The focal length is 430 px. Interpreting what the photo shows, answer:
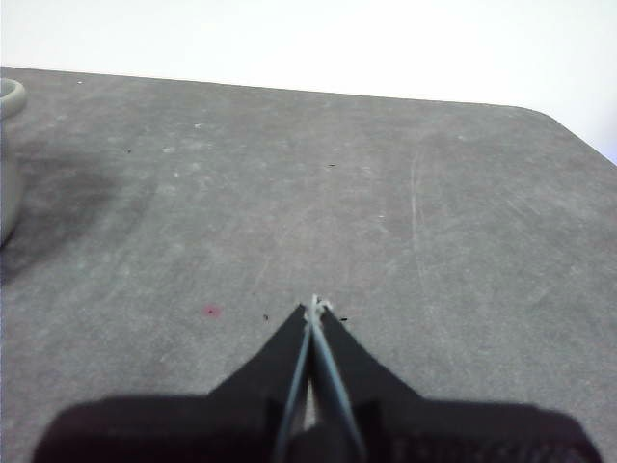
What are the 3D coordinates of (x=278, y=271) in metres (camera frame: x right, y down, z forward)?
(-0.029, 0.032, 0.331)

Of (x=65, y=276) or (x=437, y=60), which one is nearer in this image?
(x=65, y=276)

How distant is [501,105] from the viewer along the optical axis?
2.419 ft

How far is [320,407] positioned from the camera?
0.329 ft

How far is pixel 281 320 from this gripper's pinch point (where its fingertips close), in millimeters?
161

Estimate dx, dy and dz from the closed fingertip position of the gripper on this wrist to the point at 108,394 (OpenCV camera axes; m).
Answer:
(-0.111, 0.062, 0.100)

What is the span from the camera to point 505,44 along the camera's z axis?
675 millimetres

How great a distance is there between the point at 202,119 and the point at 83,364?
0.402m

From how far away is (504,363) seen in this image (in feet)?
0.902

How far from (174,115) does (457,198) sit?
1.243ft

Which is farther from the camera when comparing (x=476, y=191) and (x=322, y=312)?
(x=476, y=191)

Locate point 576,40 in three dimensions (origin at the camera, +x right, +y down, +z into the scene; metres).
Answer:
(0.398, -0.291, 0.667)

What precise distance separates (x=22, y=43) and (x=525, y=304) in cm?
78.8

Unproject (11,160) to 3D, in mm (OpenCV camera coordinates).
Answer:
(-216, -49, 309)

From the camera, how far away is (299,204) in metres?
0.416

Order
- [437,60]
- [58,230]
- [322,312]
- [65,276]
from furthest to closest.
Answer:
[437,60], [58,230], [65,276], [322,312]

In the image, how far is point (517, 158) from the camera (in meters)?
0.555

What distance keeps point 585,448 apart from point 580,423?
0.770ft

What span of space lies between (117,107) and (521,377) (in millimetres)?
567

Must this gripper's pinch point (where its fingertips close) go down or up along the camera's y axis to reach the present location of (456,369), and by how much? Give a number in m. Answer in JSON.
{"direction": "down", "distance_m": 0.060}

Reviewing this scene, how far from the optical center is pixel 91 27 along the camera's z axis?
0.664 meters

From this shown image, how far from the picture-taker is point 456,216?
423 millimetres

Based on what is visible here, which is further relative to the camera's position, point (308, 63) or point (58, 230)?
point (308, 63)

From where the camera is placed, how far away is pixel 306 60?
2.274 feet

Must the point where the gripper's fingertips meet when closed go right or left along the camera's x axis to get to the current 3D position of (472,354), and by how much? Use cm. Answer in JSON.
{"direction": "right", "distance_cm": 10.0}

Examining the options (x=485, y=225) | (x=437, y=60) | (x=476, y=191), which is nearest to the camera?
(x=485, y=225)

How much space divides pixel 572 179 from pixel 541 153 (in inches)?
2.96
